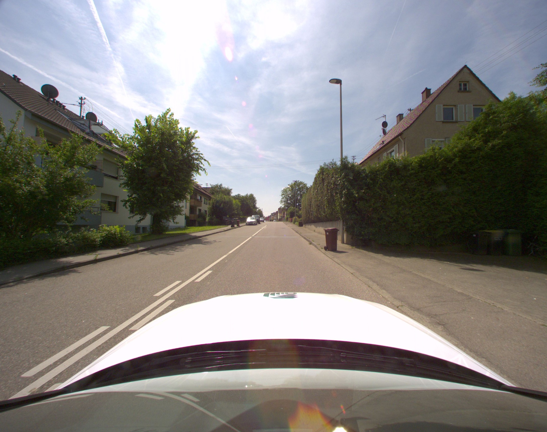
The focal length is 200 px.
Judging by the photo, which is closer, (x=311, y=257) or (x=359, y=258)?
(x=359, y=258)

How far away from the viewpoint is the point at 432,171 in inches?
351

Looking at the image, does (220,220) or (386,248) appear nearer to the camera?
(386,248)

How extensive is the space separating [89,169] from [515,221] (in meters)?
18.4

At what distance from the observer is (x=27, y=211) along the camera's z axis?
6626mm

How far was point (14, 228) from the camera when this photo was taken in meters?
6.85

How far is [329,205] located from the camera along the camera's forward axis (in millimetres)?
11795

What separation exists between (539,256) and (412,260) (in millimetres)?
5799

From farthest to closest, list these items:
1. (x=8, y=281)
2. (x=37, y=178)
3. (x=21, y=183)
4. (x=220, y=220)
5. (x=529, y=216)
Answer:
(x=220, y=220) → (x=529, y=216) → (x=37, y=178) → (x=21, y=183) → (x=8, y=281)

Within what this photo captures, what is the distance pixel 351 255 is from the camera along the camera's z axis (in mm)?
7582

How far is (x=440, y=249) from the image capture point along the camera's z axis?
9.48m

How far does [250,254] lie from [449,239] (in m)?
9.03

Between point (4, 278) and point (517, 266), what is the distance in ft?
48.2

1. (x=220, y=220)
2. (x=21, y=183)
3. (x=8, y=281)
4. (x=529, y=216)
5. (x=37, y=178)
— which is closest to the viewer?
(x=8, y=281)

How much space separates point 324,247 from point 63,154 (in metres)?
10.6

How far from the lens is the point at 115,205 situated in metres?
16.9

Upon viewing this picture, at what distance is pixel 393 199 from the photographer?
9.30 meters

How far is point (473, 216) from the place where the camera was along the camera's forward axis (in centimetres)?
911

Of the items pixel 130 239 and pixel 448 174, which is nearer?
pixel 448 174

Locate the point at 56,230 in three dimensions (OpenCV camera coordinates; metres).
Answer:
(-9.82, 0.69, 9.09)

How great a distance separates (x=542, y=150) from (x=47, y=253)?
19393 mm

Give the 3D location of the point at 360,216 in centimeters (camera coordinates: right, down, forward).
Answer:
(399, 8, 976)

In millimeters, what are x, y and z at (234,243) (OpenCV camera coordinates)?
(-2422, 1608, 11509)
